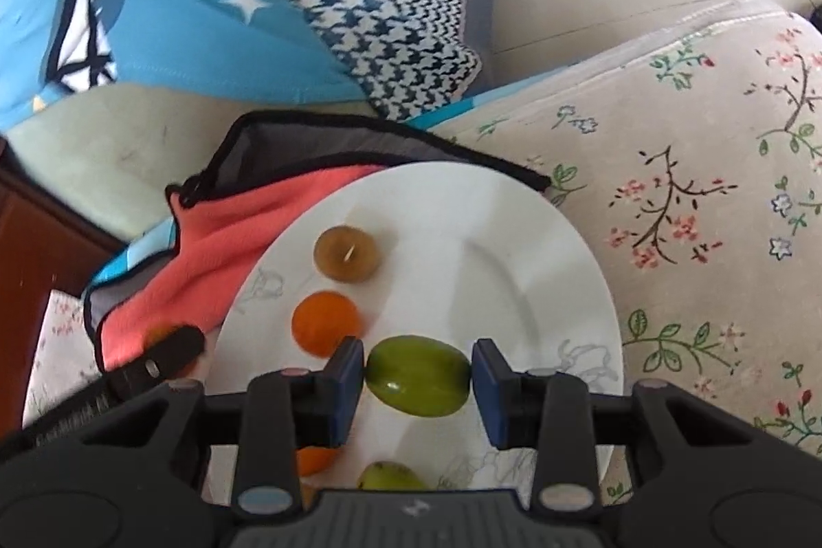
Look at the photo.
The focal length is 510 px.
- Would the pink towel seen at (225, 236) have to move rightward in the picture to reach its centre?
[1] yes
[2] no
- 1
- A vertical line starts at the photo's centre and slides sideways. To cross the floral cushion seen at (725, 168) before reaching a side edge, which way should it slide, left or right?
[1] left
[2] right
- 2
